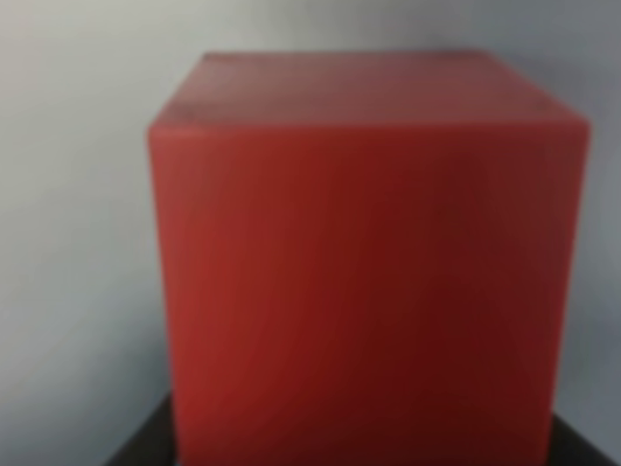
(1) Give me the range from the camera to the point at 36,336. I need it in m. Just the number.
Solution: 0.130
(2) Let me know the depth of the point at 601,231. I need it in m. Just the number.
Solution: 0.130
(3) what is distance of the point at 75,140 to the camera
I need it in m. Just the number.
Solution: 0.116
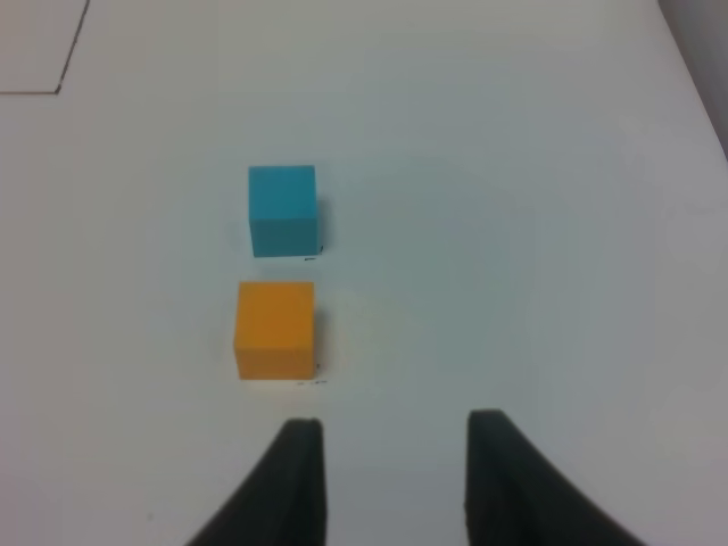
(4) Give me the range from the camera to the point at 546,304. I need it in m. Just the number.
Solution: 0.430
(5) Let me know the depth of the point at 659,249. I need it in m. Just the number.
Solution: 0.460
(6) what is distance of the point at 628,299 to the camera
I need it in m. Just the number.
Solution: 0.436
